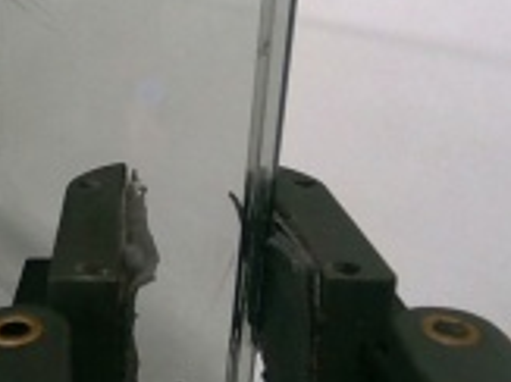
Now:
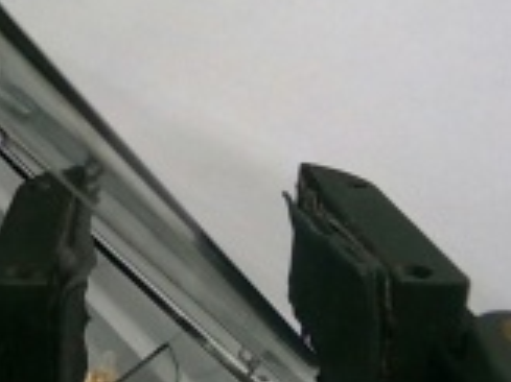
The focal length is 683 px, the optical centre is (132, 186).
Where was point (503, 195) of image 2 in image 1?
[400, 187]
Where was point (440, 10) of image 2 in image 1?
out of view
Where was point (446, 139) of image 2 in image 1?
[343, 131]
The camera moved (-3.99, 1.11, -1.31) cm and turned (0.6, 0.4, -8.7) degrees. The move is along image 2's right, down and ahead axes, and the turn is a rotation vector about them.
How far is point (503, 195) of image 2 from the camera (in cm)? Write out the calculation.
Same point in image 1: (400, 187)
Lens distortion: small
Without the rotation = (400, 187) rotated by (-0.6, -0.4, 8.7) degrees = (391, 234)
Parallax in x = 391 - 503 = -112 px
Pixels from centre = 391 - 132 = 259 px
Depth = (focal length * move right - pixels from centre * move ahead) / parallax = (683 * (-3.99) - 259 * (-1.31)) / (-112) = (-2725.17 - (-339.29)) / (-112) = -2385.88 / (-112) = 21.3 cm
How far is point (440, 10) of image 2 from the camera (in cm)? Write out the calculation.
Same point in image 1: out of view, so can't triangulate
Depth ~ 29.0 cm
